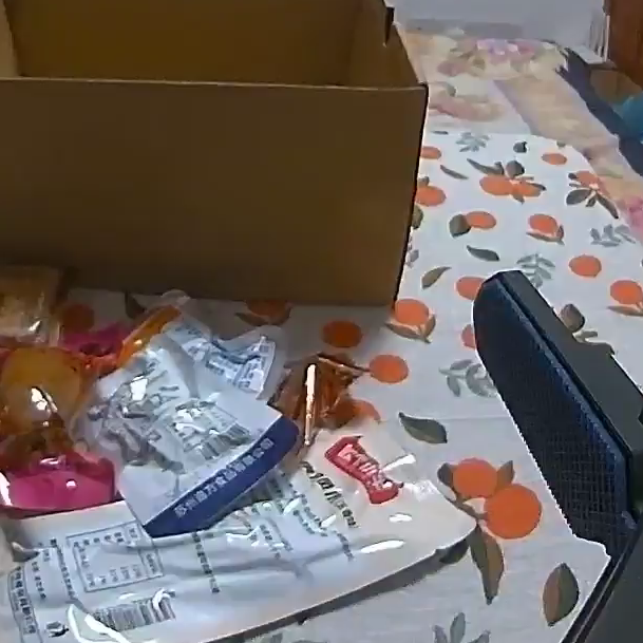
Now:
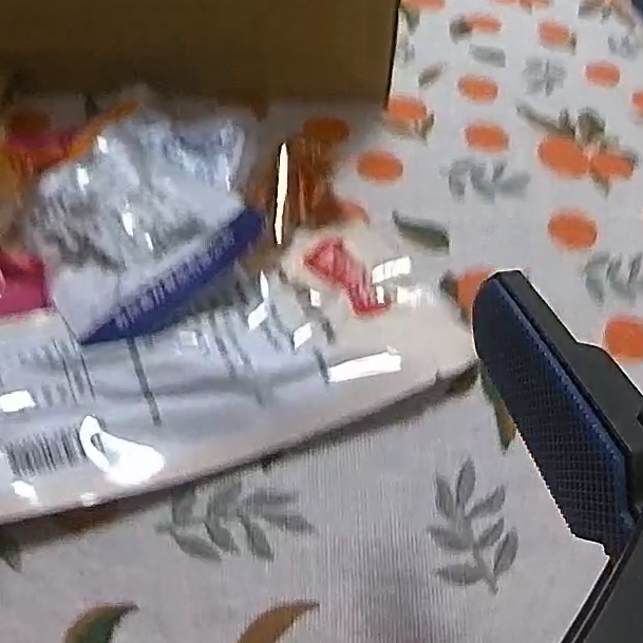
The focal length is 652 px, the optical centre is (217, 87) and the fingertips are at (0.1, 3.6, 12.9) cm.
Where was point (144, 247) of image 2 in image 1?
[197, 450]
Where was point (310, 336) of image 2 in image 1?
[335, 522]
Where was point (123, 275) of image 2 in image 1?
[180, 473]
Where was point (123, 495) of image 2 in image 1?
out of view
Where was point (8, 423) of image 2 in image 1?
[95, 596]
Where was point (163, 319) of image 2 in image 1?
[216, 512]
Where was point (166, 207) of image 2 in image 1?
[213, 415]
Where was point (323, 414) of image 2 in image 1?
[346, 583]
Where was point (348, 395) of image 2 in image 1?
[366, 568]
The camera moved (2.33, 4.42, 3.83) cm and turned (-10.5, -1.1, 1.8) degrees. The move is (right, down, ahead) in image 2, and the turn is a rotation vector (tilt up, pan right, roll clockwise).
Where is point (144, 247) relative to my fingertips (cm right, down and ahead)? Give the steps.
Match in image 1: (197, 450)
Lens distortion: noticeable, but triangulation still works here
Corrected for the turn = (197, 450) rotated by (10.5, 1.1, -1.8) degrees = (219, 307)
Parallax in x = 219 − 144 = 75 px
Pixels from centre = 219 − 217 = 2 px
Depth = (focal length × move right − pixels from centre × move ahead) / parallax = (652 × 2.33 − 2 × 3.83) / 75 = (1519.16 − 7.66) / 75 = 1511.5 / 75 = 20.2 cm
Right of the camera ≈ -2.3 cm
Down from the camera ≈ 5.1 cm
Offset = (right, down, depth) − fingertips = (-2.3, 5.1, 20.2) − (0.1, 3.6, 12.9) = (-2.4, 1.5, 7.3) cm
Between the fingers? no
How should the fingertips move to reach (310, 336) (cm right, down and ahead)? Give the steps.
Match in image 1: (335, 522)
Lens distortion: too large to triangulate
Depth by eye ≈ 17.5 cm
Right of the camera ≈ 2.7 cm
Down from the camera ≈ 7.1 cm
Offset = (right, down, depth) − fingertips = (2.7, 7.1, 17.5) − (0.1, 3.6, 12.9) = (2.6, 3.5, 4.6) cm
Between the fingers? no
